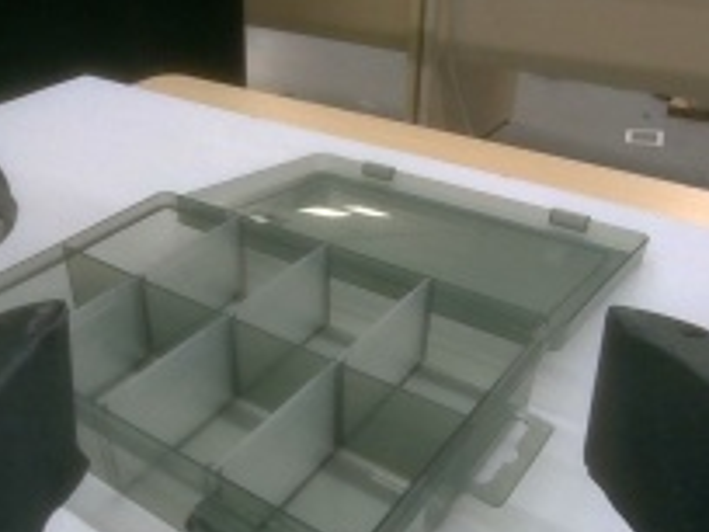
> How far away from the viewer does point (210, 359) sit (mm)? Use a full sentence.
The depth of point (210, 359) is 274 millimeters.
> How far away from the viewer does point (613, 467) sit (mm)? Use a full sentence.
The depth of point (613, 467) is 102 millimeters.
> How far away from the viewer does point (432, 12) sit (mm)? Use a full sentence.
The depth of point (432, 12) is 1782 millimeters.
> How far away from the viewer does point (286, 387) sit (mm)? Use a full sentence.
The depth of point (286, 387) is 276 millimeters.
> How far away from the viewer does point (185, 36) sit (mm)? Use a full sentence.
The depth of point (185, 36) is 1339 millimeters.
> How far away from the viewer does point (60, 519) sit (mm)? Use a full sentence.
The depth of point (60, 519) is 240 millimeters.
